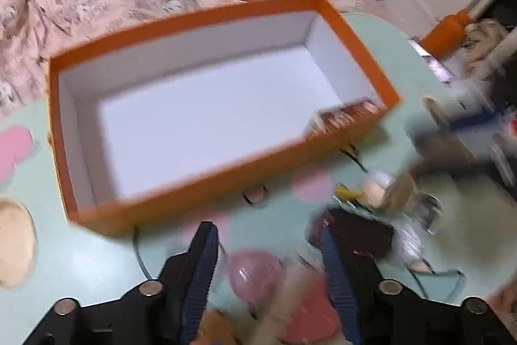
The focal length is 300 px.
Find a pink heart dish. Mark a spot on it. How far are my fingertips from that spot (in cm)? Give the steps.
Where the fingertips would meet: at (267, 232), depth ≈ 13.1 cm
Pink heart dish: at (252, 271), depth ≈ 19.4 cm
Forward = object depth - fingertip depth = 19.4 - 13.1 = 6.3 cm
Right of the fingertips ≈ -1.0 cm
Down from the fingertips ≈ 4.5 cm
Total distance = √(forward² + right² + down²) = √(6.3² + (-1.0)² + 4.5²) = 7.8 cm
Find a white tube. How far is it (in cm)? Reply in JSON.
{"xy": [284, 307], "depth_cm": 18.6}
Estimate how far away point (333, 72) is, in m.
0.278
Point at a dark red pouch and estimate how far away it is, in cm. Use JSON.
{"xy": [361, 234], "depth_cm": 19.3}
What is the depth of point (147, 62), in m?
0.231
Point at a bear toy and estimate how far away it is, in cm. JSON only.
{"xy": [211, 341], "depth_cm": 15.5}
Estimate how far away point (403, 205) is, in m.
0.232
